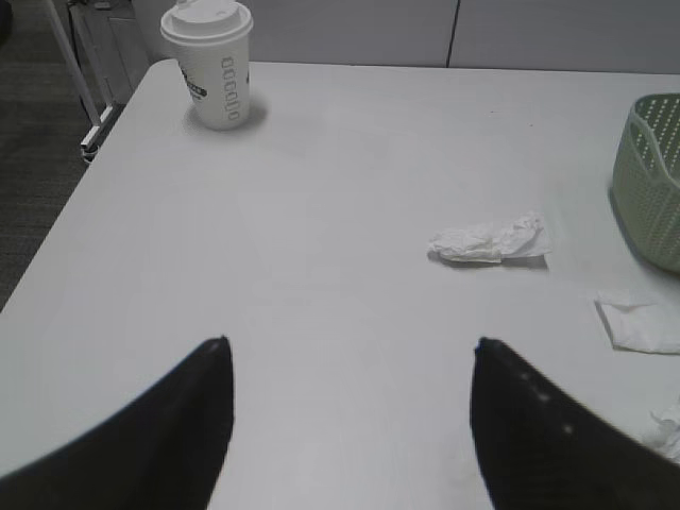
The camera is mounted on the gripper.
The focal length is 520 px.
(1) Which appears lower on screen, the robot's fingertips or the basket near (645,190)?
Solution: the robot's fingertips
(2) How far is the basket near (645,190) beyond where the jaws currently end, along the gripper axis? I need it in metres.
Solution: 0.319
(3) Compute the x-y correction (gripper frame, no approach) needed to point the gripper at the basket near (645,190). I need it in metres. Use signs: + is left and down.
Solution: (-0.244, 0.041)
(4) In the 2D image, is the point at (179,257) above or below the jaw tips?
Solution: above
